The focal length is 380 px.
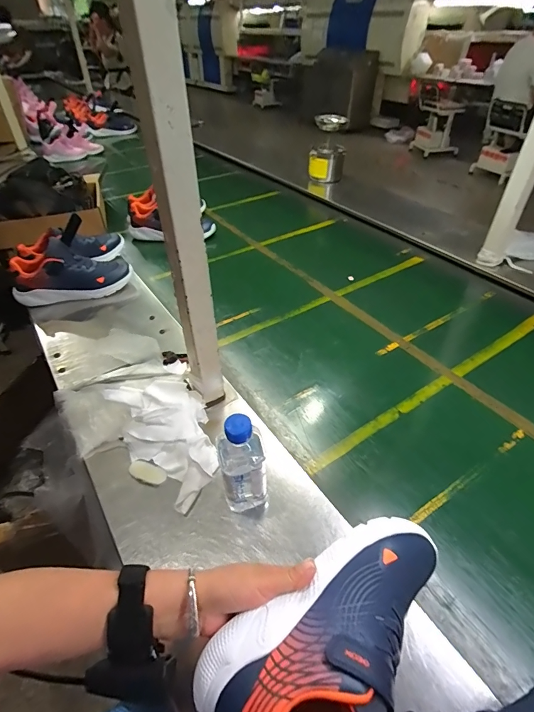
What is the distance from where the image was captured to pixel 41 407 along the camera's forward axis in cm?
99.6

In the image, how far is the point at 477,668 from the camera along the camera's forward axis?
0.414 metres

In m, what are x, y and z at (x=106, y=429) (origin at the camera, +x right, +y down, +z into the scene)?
(-0.257, 0.117, 0.603)

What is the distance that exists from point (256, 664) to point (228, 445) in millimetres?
245

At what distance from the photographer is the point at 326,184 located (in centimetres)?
150.4

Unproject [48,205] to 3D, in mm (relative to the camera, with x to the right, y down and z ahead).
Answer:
(-644, -444, 1111)

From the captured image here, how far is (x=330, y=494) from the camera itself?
0.564m

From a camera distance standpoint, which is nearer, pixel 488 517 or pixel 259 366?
pixel 488 517

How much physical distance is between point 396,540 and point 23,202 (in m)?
1.250

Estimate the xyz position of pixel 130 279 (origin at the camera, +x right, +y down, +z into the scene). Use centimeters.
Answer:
(-33.8, -19.1, 93.6)

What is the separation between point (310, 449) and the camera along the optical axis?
62.2 centimetres

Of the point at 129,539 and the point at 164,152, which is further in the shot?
the point at 129,539

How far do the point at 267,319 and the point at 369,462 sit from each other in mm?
413

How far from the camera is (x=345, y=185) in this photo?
58.42 inches

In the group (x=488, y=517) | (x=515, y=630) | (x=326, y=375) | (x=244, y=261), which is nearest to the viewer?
(x=515, y=630)

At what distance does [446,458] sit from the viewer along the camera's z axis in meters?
0.603

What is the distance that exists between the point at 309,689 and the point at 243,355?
1.878 feet

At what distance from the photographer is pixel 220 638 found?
319mm

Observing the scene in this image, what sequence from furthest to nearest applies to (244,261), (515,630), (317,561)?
(244,261)
(515,630)
(317,561)

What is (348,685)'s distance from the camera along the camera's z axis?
285 millimetres

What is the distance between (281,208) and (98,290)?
840 mm

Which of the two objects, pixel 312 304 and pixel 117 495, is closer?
pixel 117 495

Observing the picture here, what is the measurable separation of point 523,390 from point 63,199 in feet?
4.165
